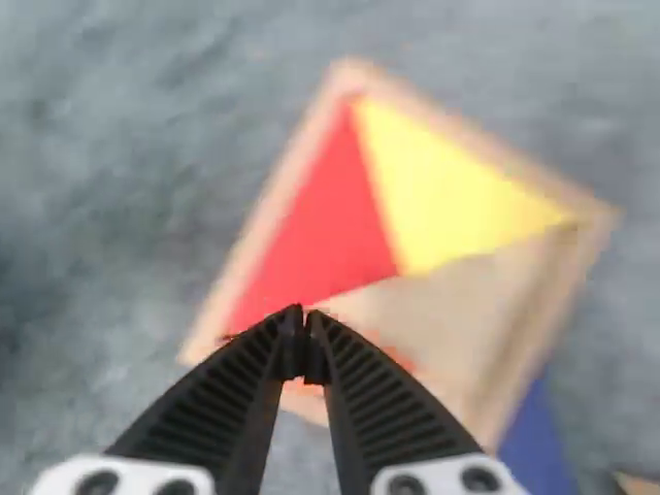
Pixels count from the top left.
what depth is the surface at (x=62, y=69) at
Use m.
From the lens, the surface at (x=62, y=69) is about 0.169 m away.
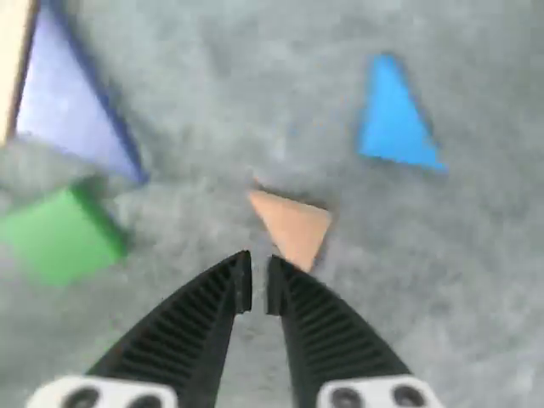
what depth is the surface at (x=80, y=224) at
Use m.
From the lens, the surface at (x=80, y=224) is about 0.154 m away.
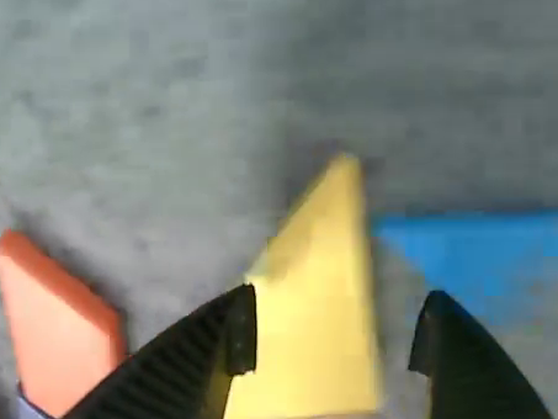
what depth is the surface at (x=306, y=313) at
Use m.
From the lens, the surface at (x=306, y=313) is about 0.133 m away.
